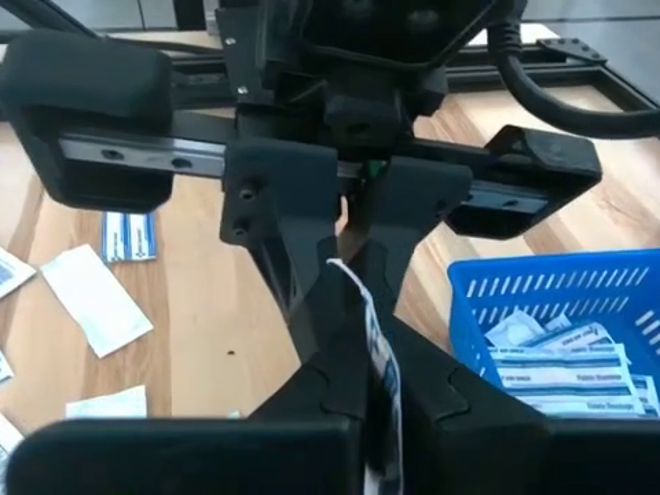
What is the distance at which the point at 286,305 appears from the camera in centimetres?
13.2

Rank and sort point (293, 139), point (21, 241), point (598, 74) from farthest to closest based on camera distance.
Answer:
point (598, 74), point (21, 241), point (293, 139)

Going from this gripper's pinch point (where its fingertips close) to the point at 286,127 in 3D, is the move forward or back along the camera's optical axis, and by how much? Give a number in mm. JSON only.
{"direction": "forward", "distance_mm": 24}

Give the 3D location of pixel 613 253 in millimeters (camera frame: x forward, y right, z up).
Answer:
(262, 167, -4)

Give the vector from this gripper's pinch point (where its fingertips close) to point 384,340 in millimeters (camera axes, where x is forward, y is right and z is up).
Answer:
(-24, 1, 1)

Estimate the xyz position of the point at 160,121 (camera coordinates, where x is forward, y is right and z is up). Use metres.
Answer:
(0.123, -0.047, 0.035)

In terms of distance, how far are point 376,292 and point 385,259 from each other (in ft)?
0.04

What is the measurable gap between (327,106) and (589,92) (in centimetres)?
52.9

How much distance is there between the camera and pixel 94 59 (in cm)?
11.1

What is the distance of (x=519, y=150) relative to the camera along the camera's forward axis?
0.14 meters

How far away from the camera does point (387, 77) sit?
0.439ft

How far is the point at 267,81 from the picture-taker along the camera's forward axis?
129mm

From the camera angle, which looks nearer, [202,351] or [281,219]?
[281,219]

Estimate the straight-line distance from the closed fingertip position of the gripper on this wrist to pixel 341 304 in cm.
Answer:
1.3

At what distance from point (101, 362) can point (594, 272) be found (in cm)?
29.2

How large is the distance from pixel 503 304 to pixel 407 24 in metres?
0.20

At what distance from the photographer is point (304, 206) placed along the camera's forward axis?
0.12m

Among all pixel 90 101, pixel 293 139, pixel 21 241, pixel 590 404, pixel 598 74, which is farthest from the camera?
pixel 598 74

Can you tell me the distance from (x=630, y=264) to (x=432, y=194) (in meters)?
0.20

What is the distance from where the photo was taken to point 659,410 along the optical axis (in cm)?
24.5

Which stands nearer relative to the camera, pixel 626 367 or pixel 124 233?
pixel 626 367

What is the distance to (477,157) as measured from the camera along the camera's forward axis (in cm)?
14.7

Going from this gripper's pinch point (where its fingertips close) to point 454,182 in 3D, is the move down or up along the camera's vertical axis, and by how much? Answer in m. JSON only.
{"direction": "up", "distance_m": 0.038}

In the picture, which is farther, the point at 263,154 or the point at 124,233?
the point at 124,233

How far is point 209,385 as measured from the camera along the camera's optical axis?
24.6 cm

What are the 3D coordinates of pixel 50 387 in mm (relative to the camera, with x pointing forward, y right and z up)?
(237, -150, -75)

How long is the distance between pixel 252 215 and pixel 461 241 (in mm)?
242
